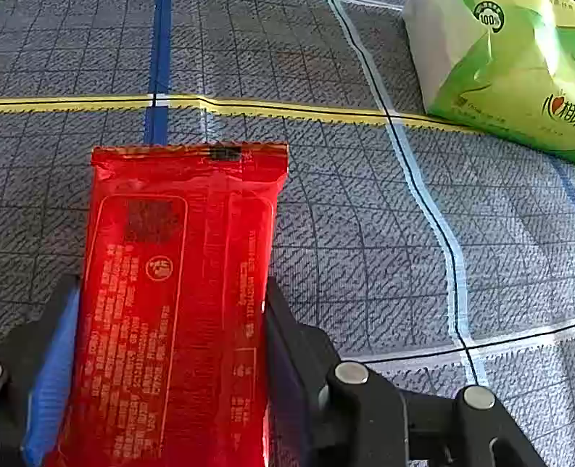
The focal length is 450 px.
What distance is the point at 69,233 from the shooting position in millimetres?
128

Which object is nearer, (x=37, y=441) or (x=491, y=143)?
(x=37, y=441)

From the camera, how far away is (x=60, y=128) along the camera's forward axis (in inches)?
5.83

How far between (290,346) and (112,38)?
16.8 centimetres

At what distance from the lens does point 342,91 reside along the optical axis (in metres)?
0.195

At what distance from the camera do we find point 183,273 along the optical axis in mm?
110

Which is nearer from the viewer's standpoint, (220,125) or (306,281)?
(306,281)

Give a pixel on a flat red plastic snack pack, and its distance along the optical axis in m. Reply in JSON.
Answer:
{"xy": [180, 321], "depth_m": 0.104}

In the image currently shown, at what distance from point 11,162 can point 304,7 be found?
0.593ft

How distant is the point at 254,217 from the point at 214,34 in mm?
124

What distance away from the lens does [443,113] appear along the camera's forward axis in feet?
0.642

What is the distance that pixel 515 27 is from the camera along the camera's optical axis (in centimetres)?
16.9

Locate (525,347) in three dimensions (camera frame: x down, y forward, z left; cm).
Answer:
(4.3, 14.2, -8.8)

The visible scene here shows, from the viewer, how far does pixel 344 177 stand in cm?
16.6

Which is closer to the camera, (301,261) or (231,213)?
(231,213)

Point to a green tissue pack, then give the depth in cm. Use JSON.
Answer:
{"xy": [528, 75], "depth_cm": 17.2}

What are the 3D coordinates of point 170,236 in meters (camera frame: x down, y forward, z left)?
(0.001, 0.113, 0.030)

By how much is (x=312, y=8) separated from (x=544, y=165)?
0.512ft

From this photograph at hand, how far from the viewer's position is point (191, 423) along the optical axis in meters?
0.094
